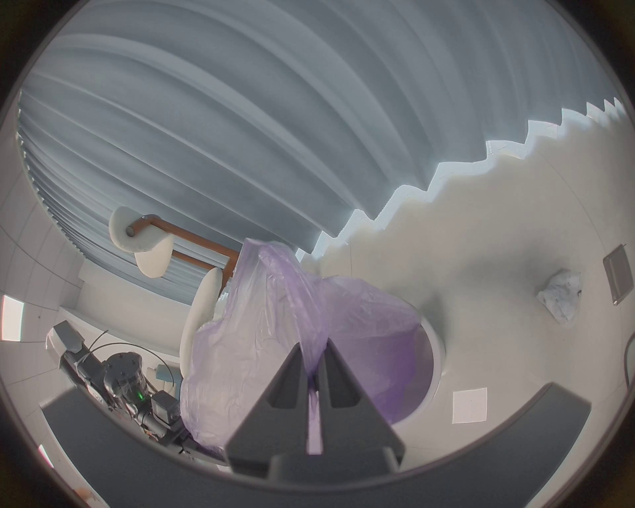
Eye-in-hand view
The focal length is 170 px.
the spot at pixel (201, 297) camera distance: 45 centimetres
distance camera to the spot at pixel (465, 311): 32 centimetres
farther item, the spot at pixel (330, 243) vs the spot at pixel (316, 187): The spot at pixel (330, 243)
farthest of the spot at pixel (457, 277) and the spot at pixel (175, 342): The spot at pixel (175, 342)
